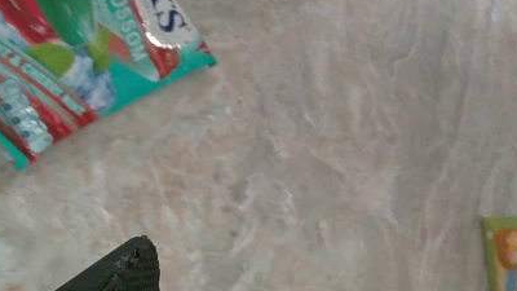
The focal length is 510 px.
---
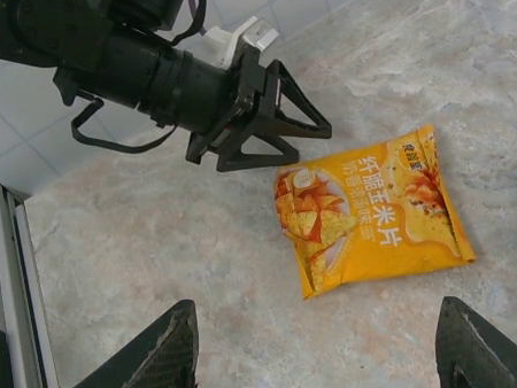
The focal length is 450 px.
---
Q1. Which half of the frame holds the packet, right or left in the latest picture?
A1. right

